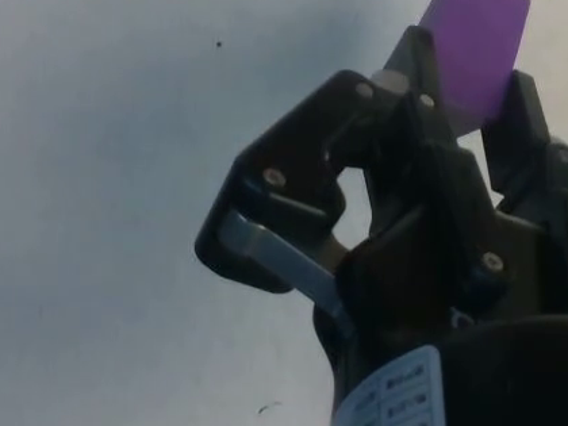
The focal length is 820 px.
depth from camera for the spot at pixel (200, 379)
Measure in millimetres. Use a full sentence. The camera is separated from the spot at pixel (200, 379) by 451 mm.
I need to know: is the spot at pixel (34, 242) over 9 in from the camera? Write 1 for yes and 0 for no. 1
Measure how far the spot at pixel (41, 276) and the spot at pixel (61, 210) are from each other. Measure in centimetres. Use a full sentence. The estimated distance from the spot at pixel (61, 210) to the spot at pixel (41, 276) is 4.3 cm.
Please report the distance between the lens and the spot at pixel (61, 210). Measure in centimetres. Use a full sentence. The z-distance from the camera to the spot at pixel (61, 210) is 38.9 cm.
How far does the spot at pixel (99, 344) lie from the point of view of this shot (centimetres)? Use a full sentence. From where the picture was taken, the spot at pixel (99, 344) is about 43.9 cm away.
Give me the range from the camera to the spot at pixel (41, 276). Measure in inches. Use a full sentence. From the lens, the spot at pixel (41, 276) is about 16.3 in away.
